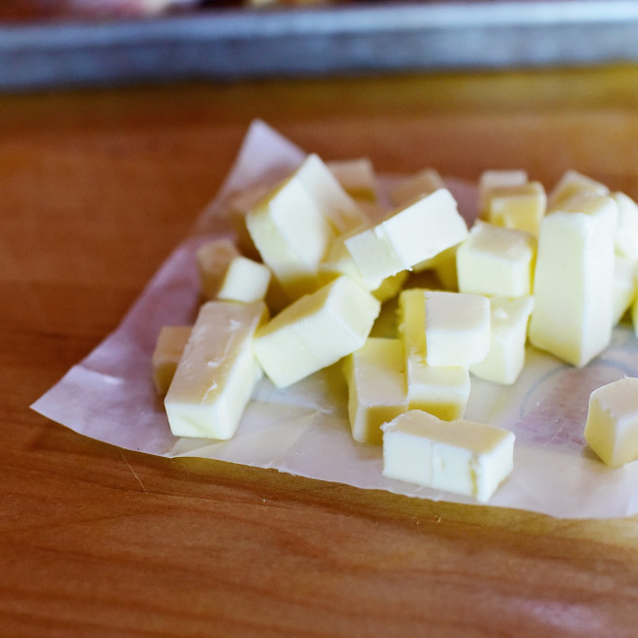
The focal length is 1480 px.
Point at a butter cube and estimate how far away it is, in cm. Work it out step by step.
Location: (575, 280)
Edges: (566, 359), (587, 192)
Span in pixels = sqrt((587 - 566)^2 + (359 - 192)^2) = 168 px
True span ≈ 3.5 cm
Distance = focal length * true span / span in pixels = 1480 * 3.5 / 168 = 30.8 cm
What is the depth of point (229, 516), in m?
0.287
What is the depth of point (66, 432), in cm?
30.9
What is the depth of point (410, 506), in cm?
28.5
